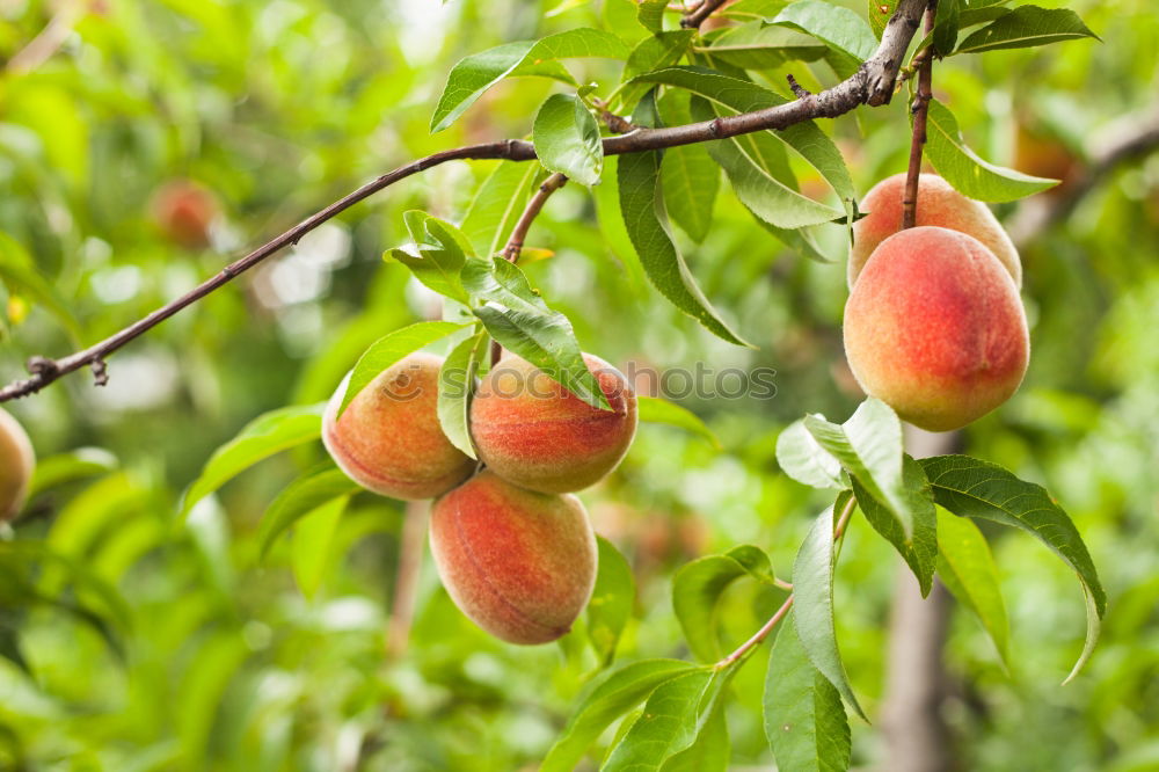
Is the green leaf at <1023, 514> nearer the camera than the cluster of peaches at <501, 500> is? (yes/no)
yes
what is distance of the thin twig at <787, 601> to the camera
In centimeters, please.
50.8
Determine whether pixel <490, 487> is positioned farther from the camera than pixel <872, 319>. (yes/no)
yes
Depth to pixel <682, 197>, please. In centimeters, please.
55.5
I'm checking: pixel <322, 479> further than 100 centimetres from the camera? (yes/no)
no
